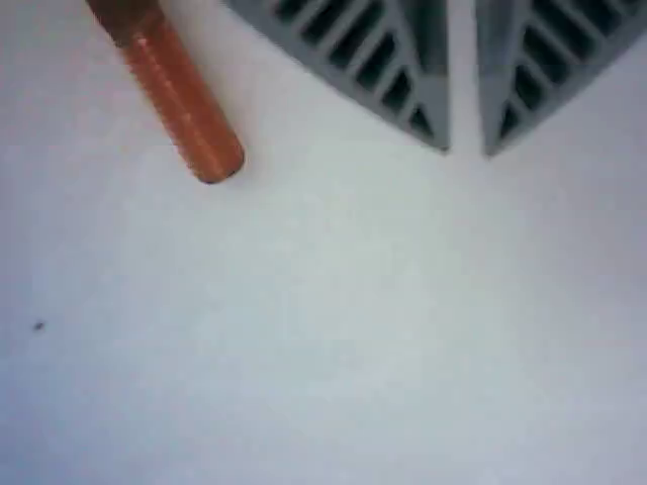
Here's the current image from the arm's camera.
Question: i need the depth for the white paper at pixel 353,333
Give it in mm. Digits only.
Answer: 186

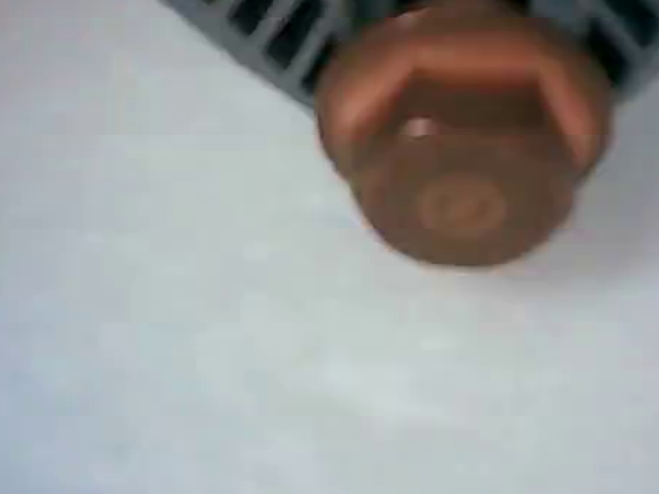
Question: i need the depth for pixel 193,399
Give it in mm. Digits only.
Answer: 156

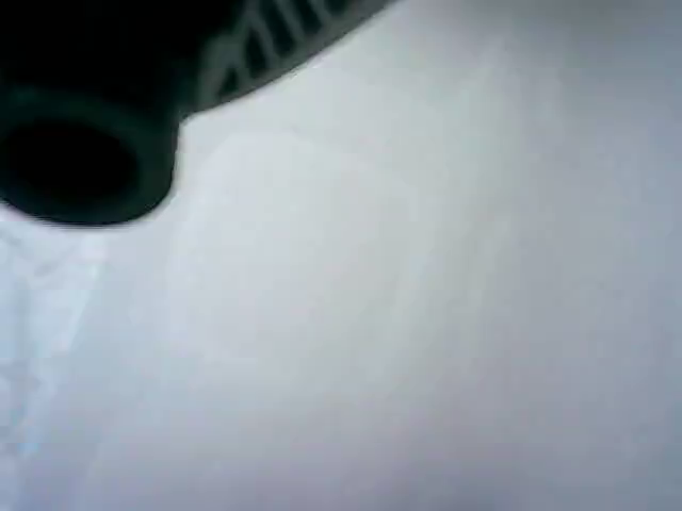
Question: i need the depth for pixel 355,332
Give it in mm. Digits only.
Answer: 261

